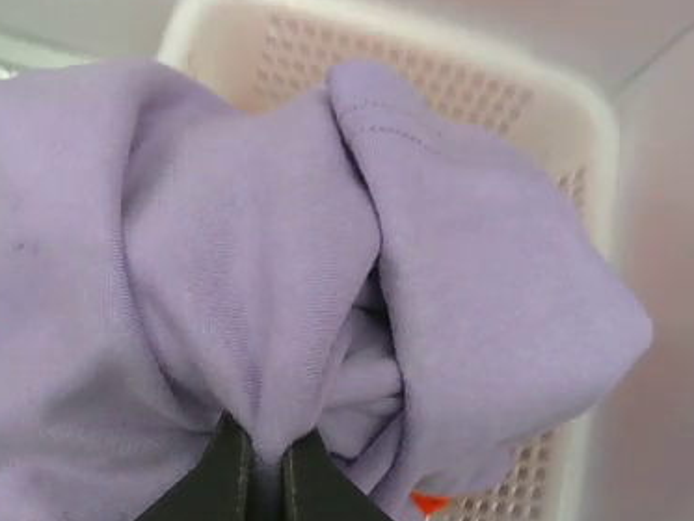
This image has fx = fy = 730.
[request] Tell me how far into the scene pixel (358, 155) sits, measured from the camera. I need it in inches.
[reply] 5.7 in
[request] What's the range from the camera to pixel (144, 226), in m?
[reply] 0.131 m
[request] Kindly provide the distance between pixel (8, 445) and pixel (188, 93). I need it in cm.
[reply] 8.4 cm
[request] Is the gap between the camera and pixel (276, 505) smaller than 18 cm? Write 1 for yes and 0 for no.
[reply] 1
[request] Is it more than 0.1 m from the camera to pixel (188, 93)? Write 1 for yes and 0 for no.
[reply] 1
